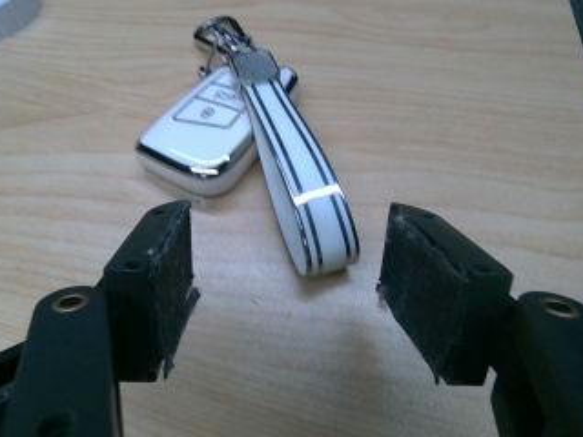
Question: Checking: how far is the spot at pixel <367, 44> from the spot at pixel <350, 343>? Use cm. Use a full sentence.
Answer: The distance of the spot at pixel <367, 44> from the spot at pixel <350, 343> is about 14.6 cm.

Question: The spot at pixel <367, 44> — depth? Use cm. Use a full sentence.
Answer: The distance from the camera to the spot at pixel <367, 44> is 19.8 cm.

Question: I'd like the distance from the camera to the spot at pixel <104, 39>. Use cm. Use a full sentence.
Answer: The range from the camera to the spot at pixel <104, 39> is 19.7 cm.

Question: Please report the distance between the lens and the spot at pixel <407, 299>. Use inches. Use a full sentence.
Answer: The depth of the spot at pixel <407, 299> is 3.7 in.

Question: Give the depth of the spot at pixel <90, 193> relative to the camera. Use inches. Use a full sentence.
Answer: The spot at pixel <90, 193> lies at roughly 5.8 in from the camera.

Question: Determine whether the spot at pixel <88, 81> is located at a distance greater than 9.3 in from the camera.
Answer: No.

